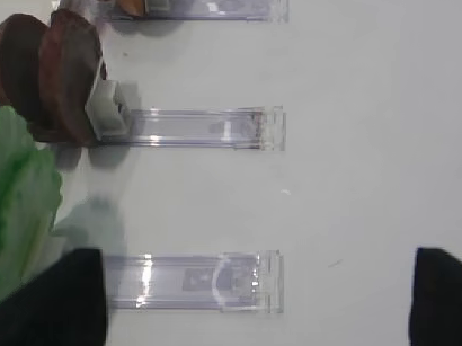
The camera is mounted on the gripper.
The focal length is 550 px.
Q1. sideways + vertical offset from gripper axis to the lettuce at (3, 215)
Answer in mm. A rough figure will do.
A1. 121 millimetres left, then 50 millimetres down.

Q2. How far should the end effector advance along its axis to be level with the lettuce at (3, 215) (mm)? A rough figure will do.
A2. 134 millimetres.

